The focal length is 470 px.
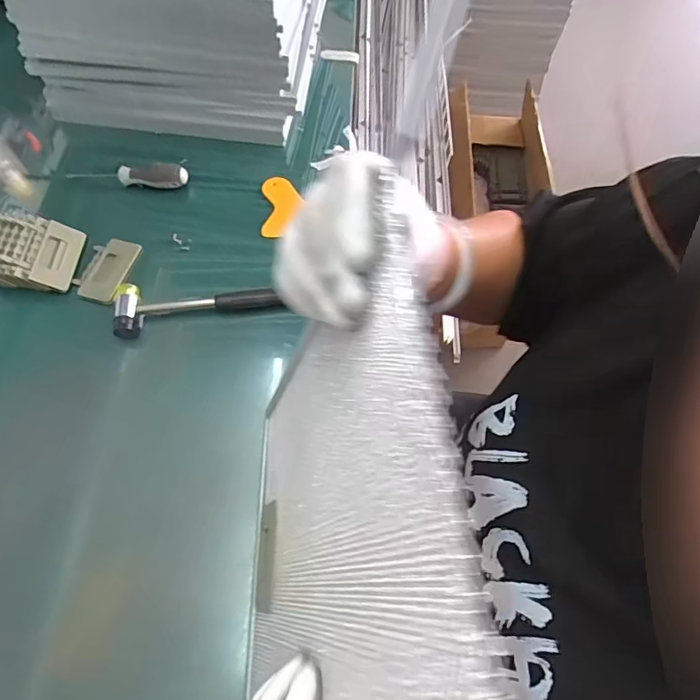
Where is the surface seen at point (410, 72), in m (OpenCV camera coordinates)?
(0.133, -0.610, 1.030)

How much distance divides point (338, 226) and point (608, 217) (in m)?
0.208

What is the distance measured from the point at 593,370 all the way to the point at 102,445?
671mm

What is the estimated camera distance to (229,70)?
581 millimetres

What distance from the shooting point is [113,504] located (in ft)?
2.258

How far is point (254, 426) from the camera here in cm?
71.8

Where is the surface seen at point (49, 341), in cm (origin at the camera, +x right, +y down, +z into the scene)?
(-41.3, -1.2, 64.4)

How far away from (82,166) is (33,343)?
0.994 feet

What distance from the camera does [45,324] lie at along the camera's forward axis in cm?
63.6

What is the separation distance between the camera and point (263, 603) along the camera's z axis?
0.381m

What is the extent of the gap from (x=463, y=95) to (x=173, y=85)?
760 mm

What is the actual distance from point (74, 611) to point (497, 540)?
62.5 cm

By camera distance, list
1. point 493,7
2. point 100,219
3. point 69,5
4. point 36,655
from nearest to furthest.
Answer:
point 69,5
point 36,655
point 100,219
point 493,7

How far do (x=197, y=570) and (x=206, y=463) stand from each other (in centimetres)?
15.4

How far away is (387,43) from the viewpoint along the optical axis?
1081 mm

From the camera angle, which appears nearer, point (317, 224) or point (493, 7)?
point (317, 224)

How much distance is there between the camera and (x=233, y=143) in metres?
0.672

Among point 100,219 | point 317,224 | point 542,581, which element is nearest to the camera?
point 317,224

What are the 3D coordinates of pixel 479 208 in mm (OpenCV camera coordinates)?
(339, -369, 1223)

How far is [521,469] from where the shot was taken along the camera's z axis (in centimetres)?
28.7

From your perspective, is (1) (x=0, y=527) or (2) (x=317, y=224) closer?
(2) (x=317, y=224)

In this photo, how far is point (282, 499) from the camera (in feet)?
1.284

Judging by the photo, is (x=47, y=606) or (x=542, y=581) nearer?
(x=542, y=581)
